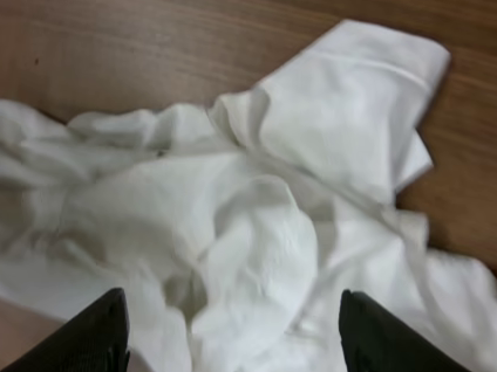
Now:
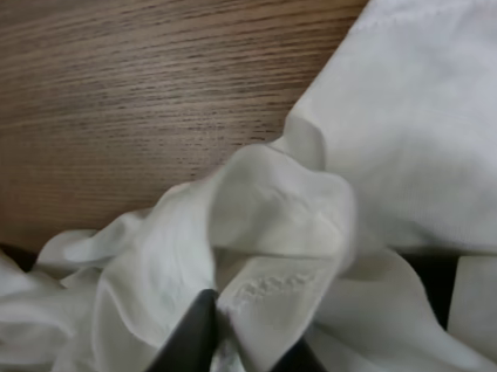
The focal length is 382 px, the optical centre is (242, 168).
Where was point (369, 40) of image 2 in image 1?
[307, 63]
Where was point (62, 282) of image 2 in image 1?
[87, 141]
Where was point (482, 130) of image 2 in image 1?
[338, 123]
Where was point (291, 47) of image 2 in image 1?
[270, 51]
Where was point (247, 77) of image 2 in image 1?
[241, 59]
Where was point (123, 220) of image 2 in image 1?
[140, 113]
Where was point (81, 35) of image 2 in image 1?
out of view
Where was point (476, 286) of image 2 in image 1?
[309, 193]
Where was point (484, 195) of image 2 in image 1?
[328, 153]
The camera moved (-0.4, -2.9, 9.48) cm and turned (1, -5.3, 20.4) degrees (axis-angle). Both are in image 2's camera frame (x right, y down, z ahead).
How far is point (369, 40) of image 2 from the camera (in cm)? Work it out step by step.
In image 1: (307, 63)
Lens distortion: small
With the camera's turn undone = (307, 63) rotated by (-1, 5.3, -20.4) degrees = (303, 46)
Shift in x = 303 − 369 = -66 px
Pixels from centre = 303 − 242 = 61 px
Depth = (focal length × move right − pixels from centre × move ahead) ÷ shift = (382 × (-0.4) − 61 × 9.48) ÷ (-66) = (-152.8 − 578.28) ÷ (-66) = -731.08 ÷ (-66) = 11.1 cm
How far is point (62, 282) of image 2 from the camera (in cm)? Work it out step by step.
In image 1: (87, 141)
Lens distortion: small
With the camera's turn undone = (87, 141) rotated by (-1, 5.3, -20.4) degrees = (128, 196)
Shift in y = 196 − 282 = -86 px
Pixels from centre = 196 − 168 = 28 px
Depth = (focal length × move down − pixels from centre × move ahead) ÷ shift = (382 × (-2.9) − 28 × 9.48) ÷ (-86) = (-1107.8 − 265.44) ÷ (-86) = -1373.24 ÷ (-86) = 16.0 cm
